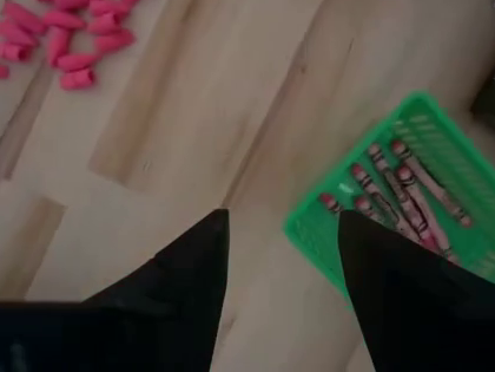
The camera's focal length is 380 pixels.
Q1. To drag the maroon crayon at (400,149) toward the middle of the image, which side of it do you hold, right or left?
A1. left

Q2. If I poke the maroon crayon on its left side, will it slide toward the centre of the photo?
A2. no

